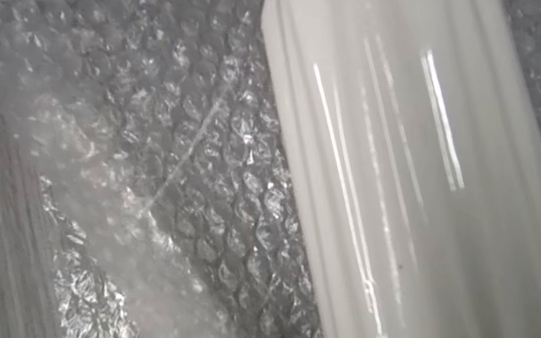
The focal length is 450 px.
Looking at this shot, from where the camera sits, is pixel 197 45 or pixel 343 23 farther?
pixel 197 45

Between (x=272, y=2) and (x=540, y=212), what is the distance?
0.081m

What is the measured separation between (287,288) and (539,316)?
0.072 m

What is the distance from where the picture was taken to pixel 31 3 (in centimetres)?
17.0

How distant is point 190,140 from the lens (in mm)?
158

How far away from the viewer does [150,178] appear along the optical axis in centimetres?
15.6

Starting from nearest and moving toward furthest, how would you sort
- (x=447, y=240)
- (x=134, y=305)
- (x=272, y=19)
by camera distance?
(x=447, y=240) < (x=272, y=19) < (x=134, y=305)

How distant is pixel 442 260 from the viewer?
0.098 metres

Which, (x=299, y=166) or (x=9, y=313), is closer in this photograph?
(x=299, y=166)

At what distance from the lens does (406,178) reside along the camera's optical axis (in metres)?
0.101

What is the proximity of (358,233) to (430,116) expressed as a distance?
28 millimetres

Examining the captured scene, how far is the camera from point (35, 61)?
0.545ft

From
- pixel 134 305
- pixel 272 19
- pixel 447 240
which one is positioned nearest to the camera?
pixel 447 240

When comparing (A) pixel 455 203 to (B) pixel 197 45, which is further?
(B) pixel 197 45

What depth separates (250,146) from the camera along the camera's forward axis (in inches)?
6.19

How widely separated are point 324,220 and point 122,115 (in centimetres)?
9.0

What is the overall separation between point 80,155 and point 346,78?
0.102 m

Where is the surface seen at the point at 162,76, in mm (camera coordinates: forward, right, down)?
(162, -40, -31)

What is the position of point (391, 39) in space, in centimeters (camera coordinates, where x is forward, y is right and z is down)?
(10.5, 2.6, -2.6)

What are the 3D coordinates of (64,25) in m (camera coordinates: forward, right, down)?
(0.168, -0.079, -0.050)

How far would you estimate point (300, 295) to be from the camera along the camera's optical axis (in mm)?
148

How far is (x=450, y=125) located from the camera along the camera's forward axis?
103 mm

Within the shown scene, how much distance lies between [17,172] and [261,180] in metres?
0.091
